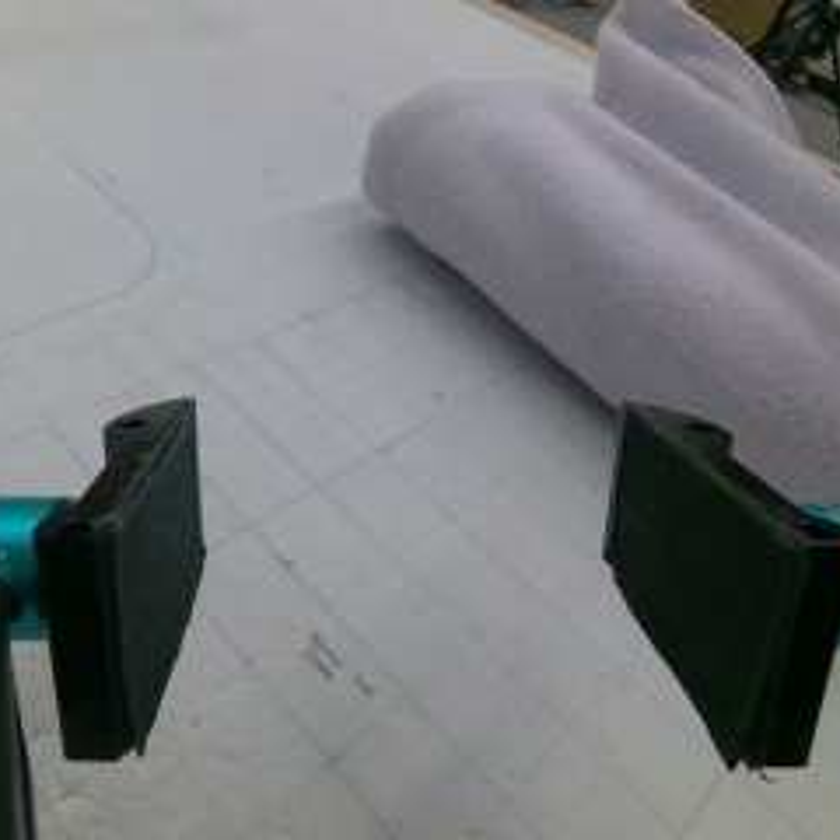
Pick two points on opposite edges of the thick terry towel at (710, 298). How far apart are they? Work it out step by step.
Real size ≈ 7.9 cm
Opposite edges: (624, 401), (818, 170)
Apparent size = √((818 - 624)² + (401 - 170)²) = 302 px
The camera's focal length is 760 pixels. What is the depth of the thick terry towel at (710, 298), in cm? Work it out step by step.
Distance = focal length × real size / apparent size = 760 × 7.9 / 302 = 19.9 cm
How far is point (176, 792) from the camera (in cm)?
12.1
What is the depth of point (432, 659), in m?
0.147
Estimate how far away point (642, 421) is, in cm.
9.8
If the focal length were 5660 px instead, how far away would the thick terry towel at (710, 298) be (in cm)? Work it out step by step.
Distance = focal length × real size / apparent size = 5660 × 7.9 / 302 = 148.1 cm
